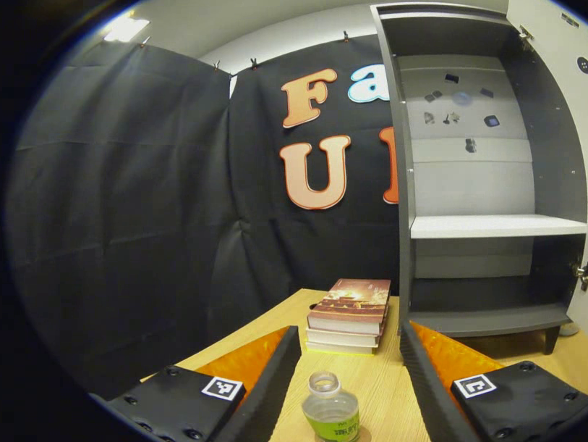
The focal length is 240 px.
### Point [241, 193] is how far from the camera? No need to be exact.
1.07 m

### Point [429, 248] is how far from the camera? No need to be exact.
0.53 m

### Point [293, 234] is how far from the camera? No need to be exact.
1.00 m

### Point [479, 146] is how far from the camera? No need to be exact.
0.45 m

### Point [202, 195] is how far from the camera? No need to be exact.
0.97 m

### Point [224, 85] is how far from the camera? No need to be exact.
1.07 m

